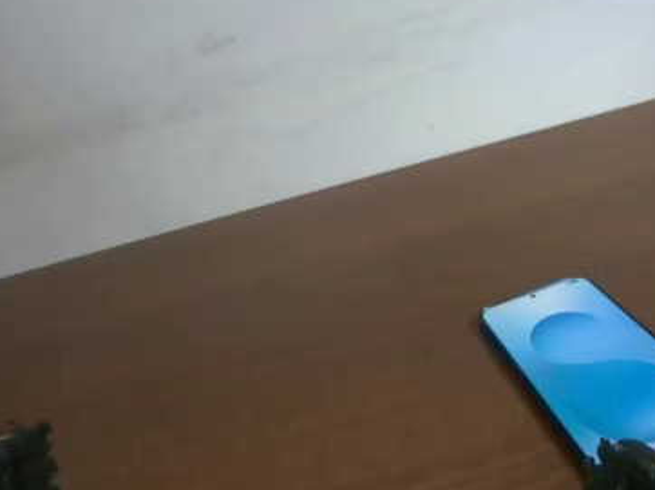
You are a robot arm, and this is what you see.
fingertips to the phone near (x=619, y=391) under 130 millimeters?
No
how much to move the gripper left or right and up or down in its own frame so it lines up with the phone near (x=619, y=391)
145 millimeters to the right, 118 millimeters down
